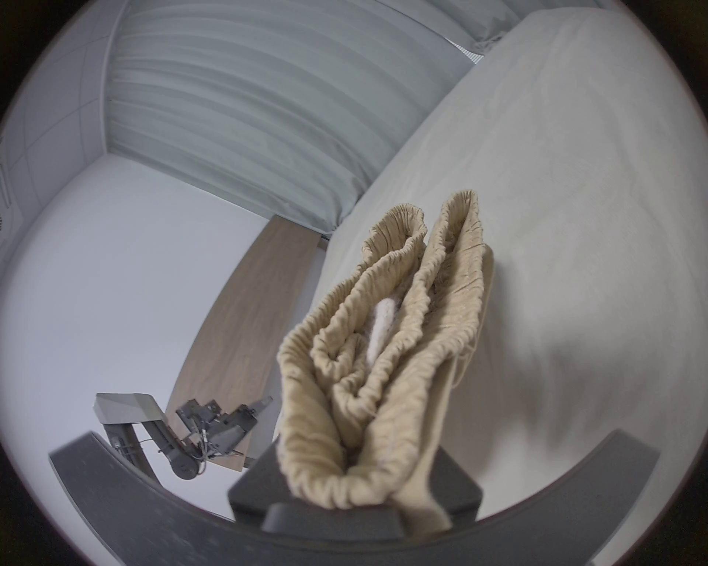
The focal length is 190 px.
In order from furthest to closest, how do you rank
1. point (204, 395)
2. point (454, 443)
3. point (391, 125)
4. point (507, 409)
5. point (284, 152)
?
point (284, 152), point (391, 125), point (204, 395), point (454, 443), point (507, 409)

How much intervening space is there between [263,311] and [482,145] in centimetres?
108.6

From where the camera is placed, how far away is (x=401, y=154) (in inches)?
32.02

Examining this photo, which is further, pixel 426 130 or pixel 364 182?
pixel 364 182

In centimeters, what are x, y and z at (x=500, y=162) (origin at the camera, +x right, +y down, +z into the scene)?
(24.8, -20.5, 23.8)

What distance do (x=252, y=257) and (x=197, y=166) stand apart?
862 mm

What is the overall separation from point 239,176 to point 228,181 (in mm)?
110

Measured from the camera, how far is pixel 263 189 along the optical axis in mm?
1189

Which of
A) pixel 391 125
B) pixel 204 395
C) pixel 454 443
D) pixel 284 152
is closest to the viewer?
pixel 454 443

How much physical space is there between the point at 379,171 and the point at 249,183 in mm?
892

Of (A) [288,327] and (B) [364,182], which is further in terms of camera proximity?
(B) [364,182]

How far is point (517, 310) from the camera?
0.156 metres

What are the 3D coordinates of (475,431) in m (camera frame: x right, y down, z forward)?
(0.119, 0.144, 0.138)

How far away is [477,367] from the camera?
0.568ft

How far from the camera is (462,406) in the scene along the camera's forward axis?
6.50 inches

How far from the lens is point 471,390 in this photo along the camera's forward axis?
0.168m

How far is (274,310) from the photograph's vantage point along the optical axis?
3.235 ft

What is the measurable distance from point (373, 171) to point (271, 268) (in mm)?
848

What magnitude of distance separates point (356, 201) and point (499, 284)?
1139 millimetres

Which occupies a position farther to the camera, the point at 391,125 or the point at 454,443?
the point at 391,125

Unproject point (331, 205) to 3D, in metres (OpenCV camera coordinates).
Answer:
(-0.148, -0.537, 1.246)

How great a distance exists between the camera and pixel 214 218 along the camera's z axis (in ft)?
3.724

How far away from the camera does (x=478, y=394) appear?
6.23 inches
